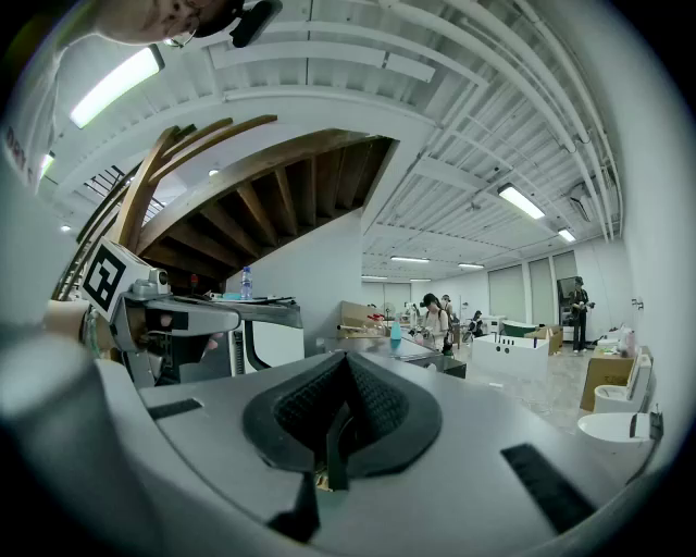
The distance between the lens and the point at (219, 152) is 0.91 m.
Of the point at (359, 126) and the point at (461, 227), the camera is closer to the point at (359, 126).
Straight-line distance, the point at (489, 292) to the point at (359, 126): 5.73 m.
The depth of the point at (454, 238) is 3.45 m.
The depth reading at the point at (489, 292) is 4.27 m.
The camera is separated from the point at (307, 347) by 1.97 m.
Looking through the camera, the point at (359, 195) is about 2.16 m away.
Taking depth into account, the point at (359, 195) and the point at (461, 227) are 2.35 m apart.
